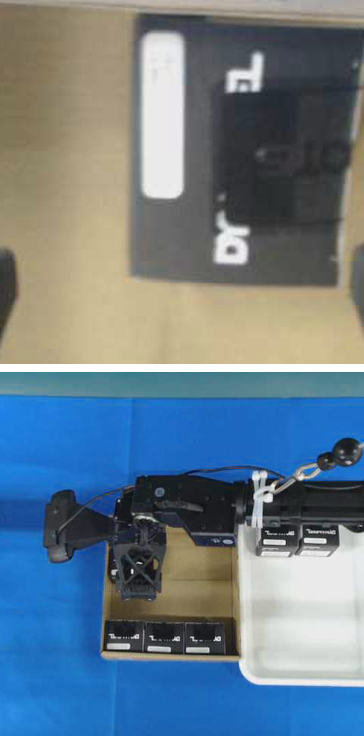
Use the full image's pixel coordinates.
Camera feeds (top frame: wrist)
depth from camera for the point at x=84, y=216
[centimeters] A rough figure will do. About 25 cm.
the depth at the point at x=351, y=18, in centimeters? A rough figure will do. About 17 cm.
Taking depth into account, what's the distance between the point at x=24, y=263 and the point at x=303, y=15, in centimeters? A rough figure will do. About 13 cm.
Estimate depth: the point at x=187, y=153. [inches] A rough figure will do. About 7 in.
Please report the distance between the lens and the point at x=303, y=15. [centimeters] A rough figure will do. About 17 cm.
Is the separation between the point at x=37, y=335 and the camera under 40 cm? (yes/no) Yes.
